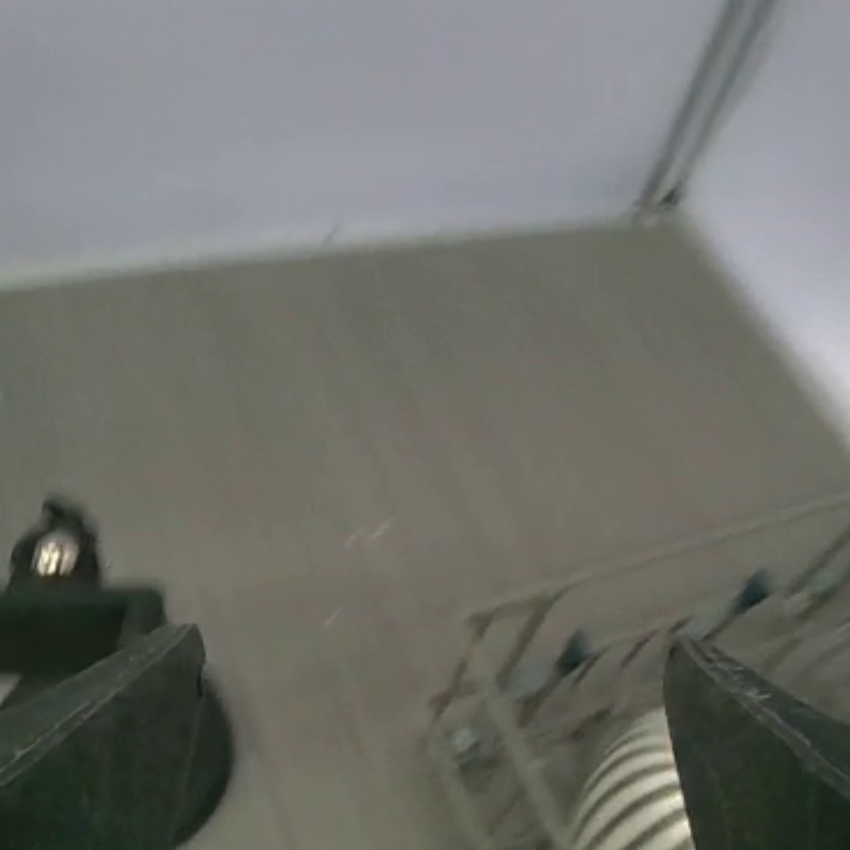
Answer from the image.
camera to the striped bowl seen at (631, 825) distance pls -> 33.1 cm
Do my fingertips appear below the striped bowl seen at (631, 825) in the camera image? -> No
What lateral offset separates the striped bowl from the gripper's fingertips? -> Right: 7.0 cm
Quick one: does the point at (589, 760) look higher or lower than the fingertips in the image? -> Lower
